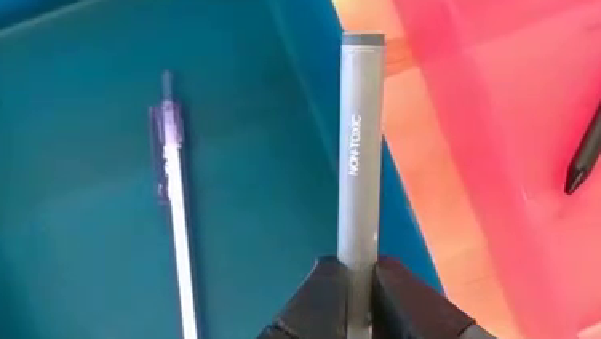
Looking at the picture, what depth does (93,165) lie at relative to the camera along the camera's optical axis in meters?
0.228

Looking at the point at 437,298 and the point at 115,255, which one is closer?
the point at 437,298

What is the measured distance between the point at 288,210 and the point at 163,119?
6.8 centimetres

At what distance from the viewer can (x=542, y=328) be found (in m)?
0.240

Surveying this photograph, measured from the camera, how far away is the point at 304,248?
0.233 metres

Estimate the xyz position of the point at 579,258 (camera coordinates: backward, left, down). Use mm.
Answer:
(-242, -134, 43)

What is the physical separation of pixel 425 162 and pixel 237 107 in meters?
0.090

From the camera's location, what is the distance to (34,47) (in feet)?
0.748

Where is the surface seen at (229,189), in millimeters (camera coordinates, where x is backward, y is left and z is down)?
(-232, 32, 9)

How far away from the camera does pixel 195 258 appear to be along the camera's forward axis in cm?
23.0

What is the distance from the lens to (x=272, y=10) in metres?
0.235

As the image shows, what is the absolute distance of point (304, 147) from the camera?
0.770 ft

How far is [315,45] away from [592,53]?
136 millimetres

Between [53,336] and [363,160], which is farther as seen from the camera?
[53,336]

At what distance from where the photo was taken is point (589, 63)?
0.244 m

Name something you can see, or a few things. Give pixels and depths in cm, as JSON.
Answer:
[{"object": "thin pale stick", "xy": [178, 229], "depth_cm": 22.9}, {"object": "grey crayon", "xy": [355, 157], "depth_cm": 9.2}]

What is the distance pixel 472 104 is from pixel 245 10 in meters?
0.112
